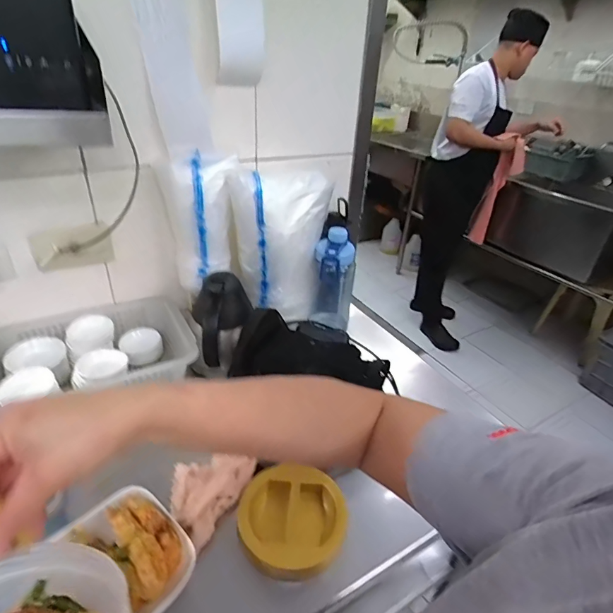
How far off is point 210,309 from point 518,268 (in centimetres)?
234.0

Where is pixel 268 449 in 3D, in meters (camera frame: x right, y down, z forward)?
(-0.029, 0.111, 0.316)

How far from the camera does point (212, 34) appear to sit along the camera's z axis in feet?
2.05

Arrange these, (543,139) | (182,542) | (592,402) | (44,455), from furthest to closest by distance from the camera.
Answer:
(543,139), (592,402), (182,542), (44,455)

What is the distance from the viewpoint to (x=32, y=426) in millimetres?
241

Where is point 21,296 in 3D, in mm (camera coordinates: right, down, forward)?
(-484, -16, 691)

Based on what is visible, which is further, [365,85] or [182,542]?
[365,85]

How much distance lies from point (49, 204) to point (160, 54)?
0.30 m

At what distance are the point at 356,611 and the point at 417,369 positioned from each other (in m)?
0.45

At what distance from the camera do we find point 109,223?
27.61 inches

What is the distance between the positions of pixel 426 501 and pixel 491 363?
2.33 metres

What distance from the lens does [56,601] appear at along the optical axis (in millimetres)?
314

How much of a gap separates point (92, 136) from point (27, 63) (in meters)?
0.08

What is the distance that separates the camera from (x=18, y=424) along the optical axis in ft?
0.78

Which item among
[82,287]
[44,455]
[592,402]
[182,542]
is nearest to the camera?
[44,455]

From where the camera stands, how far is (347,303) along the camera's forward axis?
0.89 m

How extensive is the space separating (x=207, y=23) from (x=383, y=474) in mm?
667

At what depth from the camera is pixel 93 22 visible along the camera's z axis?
55.9 cm

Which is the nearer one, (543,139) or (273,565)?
(273,565)

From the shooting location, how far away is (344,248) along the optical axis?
801 mm

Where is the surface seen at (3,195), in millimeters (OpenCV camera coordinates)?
(-465, -170, 626)

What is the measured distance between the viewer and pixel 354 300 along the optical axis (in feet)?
8.85
